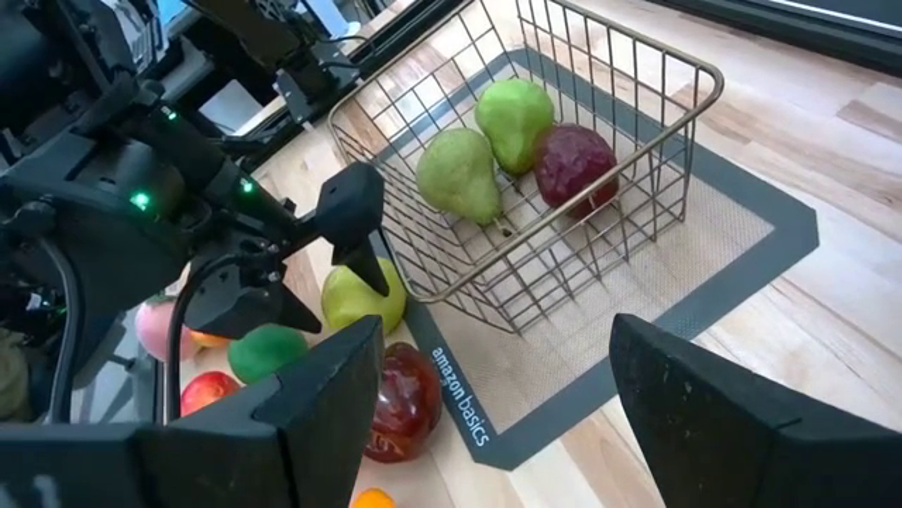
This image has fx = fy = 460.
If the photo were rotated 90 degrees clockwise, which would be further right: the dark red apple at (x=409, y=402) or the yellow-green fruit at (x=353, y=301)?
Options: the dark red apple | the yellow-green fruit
the yellow-green fruit
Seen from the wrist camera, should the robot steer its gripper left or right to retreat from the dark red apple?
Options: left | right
right
